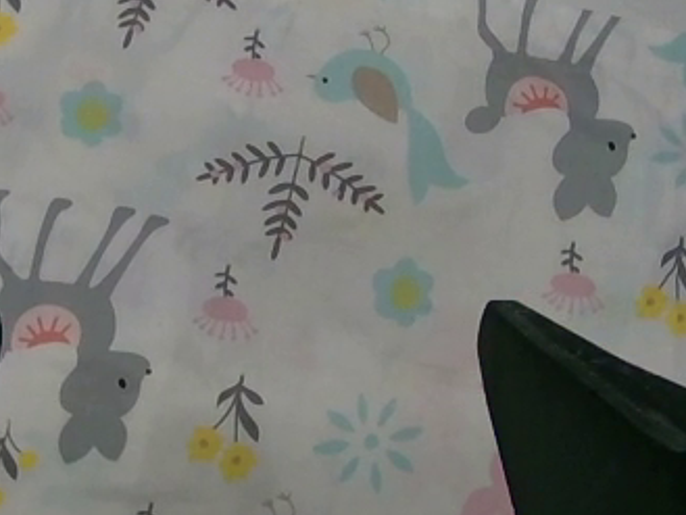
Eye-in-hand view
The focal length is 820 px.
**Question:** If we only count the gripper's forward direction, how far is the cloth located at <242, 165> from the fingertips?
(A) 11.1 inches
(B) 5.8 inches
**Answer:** (B) 5.8 inches

